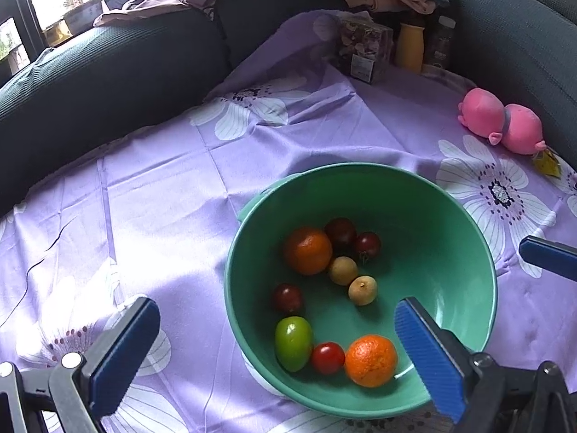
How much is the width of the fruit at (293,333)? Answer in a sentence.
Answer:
A grasp on the fruit at (293,333) requires a jaw opening of about 29 millimeters.
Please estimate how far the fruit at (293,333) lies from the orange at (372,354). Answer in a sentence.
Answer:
The real-world distance between the fruit at (293,333) and the orange at (372,354) is approximately 63 millimeters.
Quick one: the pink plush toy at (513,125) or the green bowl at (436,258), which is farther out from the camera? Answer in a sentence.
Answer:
Comparing the green bowl at (436,258) with the pink plush toy at (513,125), the object at greater depth is the pink plush toy.
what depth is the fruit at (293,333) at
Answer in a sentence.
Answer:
The distance between the lens and the fruit at (293,333) is 208 millimeters.
